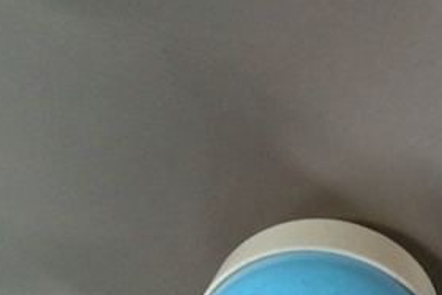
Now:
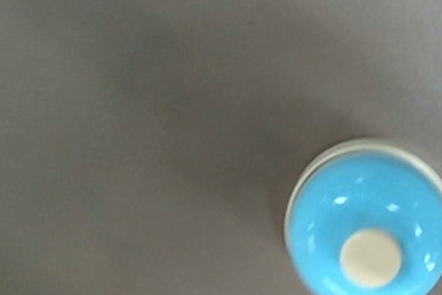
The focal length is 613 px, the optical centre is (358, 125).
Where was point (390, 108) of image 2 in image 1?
out of view
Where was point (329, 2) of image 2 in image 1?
out of view
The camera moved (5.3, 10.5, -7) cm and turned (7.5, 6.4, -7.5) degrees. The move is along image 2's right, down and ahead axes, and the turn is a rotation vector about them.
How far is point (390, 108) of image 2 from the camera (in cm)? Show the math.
Same point in image 1: out of view, so can't triangulate
Estimated depth ≈ 22.9 cm
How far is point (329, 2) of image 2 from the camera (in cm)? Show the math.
Same point in image 1: out of view, so can't triangulate
Estimated depth ≈ 22.4 cm
